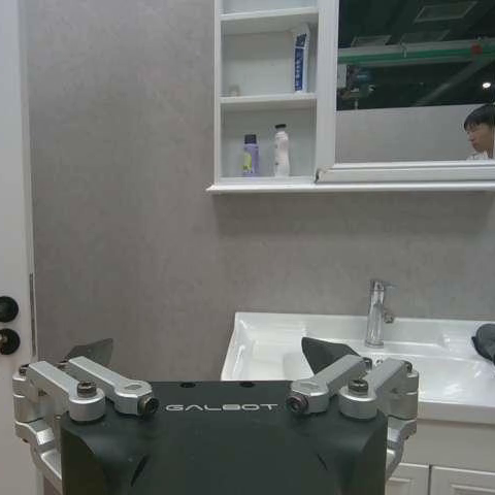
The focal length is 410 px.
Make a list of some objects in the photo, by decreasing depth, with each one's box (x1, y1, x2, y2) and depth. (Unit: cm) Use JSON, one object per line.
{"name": "purple bottle", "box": [242, 134, 259, 176], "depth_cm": 113.2}
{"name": "white bottle", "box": [274, 124, 291, 177], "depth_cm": 112.5}
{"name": "silver faucet", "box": [365, 279, 395, 348], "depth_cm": 111.0}
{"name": "toothpaste tube", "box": [293, 24, 311, 92], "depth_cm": 110.6}

